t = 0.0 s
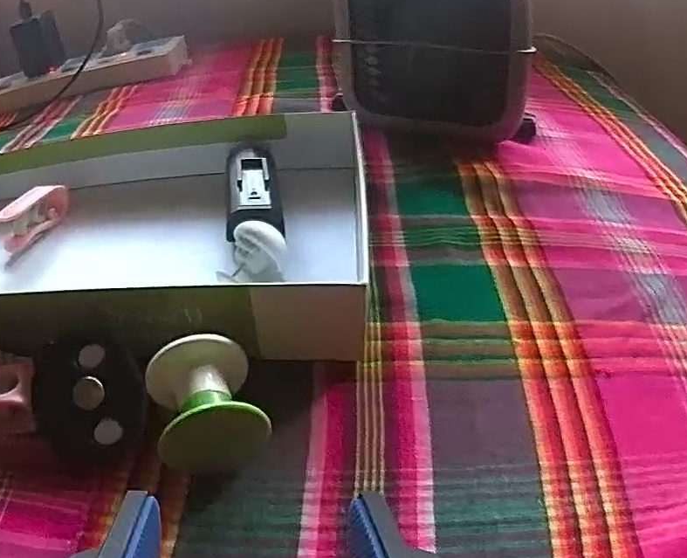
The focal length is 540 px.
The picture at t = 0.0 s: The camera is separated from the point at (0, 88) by 469 mm.
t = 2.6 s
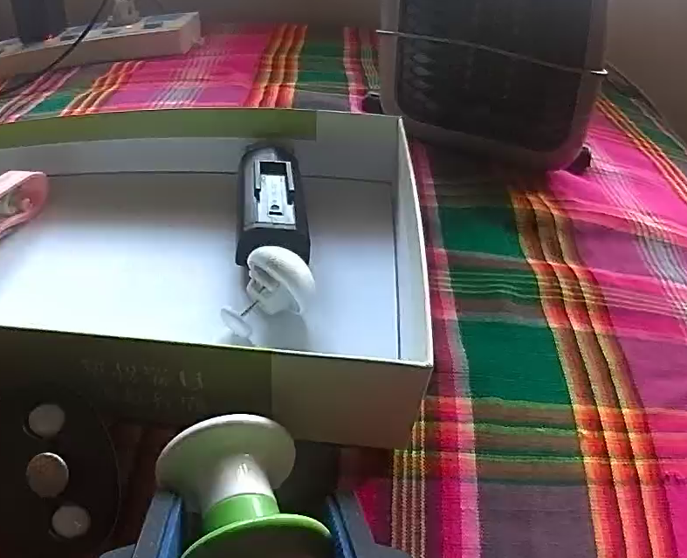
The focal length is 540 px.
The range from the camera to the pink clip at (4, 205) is 204 mm.
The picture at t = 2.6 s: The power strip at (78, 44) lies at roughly 413 mm from the camera.
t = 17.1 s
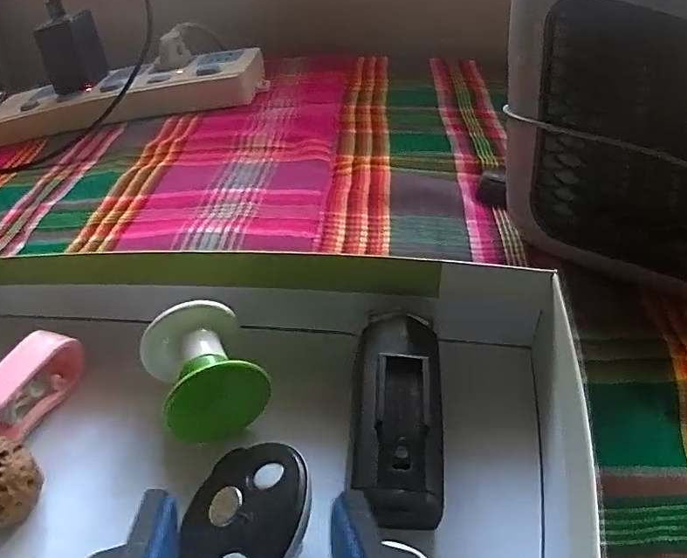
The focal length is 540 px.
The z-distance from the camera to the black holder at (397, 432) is 137 mm.
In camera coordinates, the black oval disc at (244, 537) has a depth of 114 mm.
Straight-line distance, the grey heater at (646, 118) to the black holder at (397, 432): 140 mm.
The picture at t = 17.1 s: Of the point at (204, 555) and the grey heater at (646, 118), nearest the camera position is the point at (204, 555).
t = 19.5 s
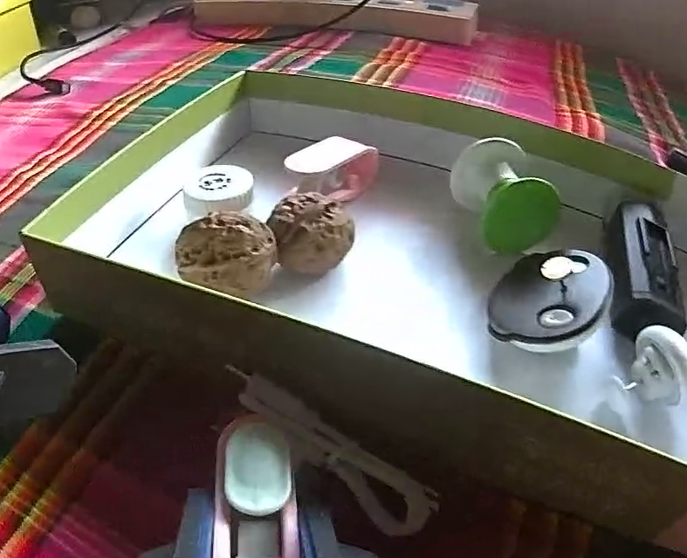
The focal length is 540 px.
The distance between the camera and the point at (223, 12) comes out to 454 mm.
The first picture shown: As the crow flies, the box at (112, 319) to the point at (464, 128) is 233 mm.
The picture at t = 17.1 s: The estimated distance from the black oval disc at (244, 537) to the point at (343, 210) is 173 mm.
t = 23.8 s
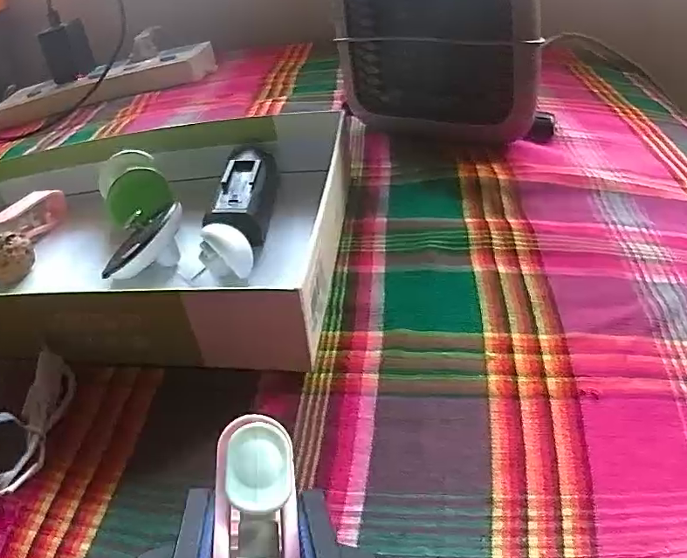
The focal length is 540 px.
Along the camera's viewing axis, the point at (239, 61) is 539 mm out.
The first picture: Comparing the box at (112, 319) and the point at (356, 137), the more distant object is the point at (356, 137).
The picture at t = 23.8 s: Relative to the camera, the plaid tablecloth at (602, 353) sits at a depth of 175 mm.
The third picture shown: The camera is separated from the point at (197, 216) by 260 mm.
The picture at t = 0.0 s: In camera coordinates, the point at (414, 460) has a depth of 161 mm.
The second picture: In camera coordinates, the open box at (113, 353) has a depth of 122 mm.
